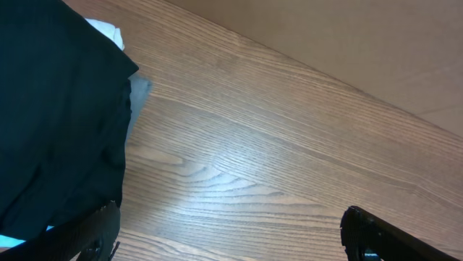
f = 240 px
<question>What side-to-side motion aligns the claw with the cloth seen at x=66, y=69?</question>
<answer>Left 6 inches</answer>
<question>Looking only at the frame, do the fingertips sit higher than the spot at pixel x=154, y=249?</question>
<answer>Yes</answer>
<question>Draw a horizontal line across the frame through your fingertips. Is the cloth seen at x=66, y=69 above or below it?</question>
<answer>Above</answer>
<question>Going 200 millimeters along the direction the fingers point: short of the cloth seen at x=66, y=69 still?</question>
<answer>No</answer>
